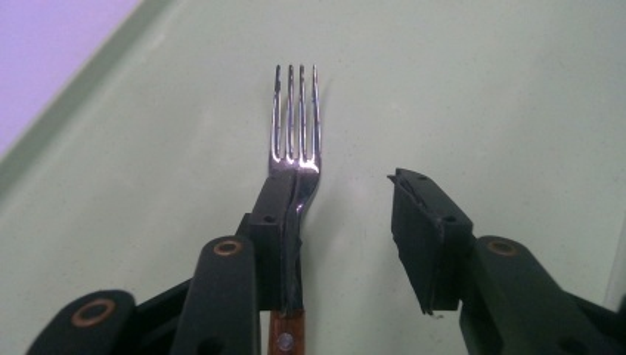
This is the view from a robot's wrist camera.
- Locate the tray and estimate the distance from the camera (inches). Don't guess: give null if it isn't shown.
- [479, 89], 6.4 inches
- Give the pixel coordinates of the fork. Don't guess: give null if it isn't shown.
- [307, 169]
